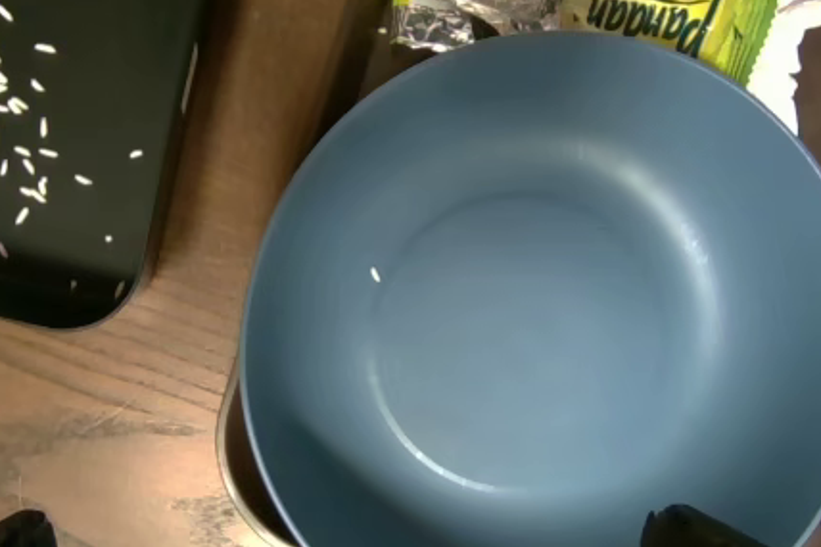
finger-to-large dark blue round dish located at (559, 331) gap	171 mm
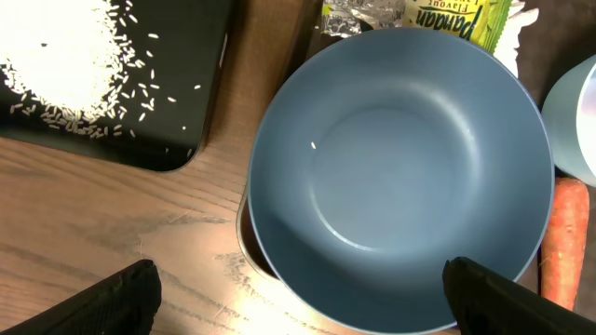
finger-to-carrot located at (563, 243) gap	242 mm
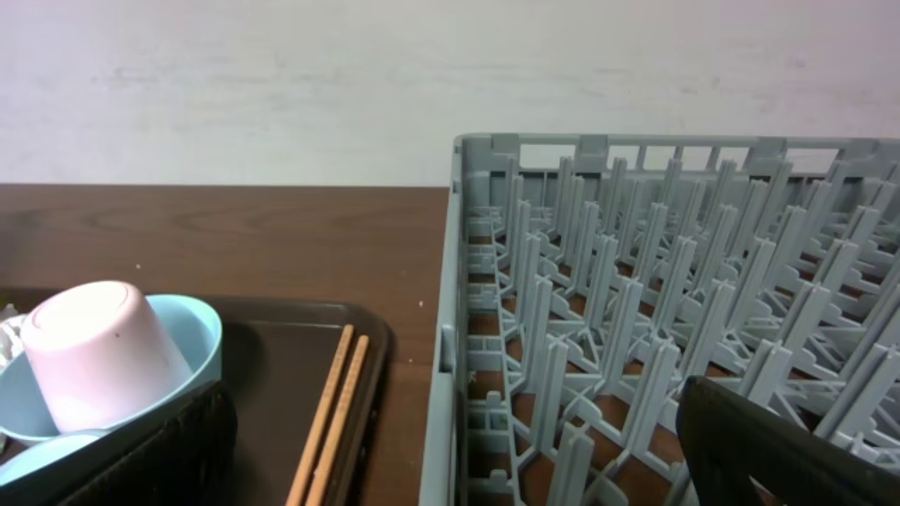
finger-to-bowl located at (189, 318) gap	284 mm
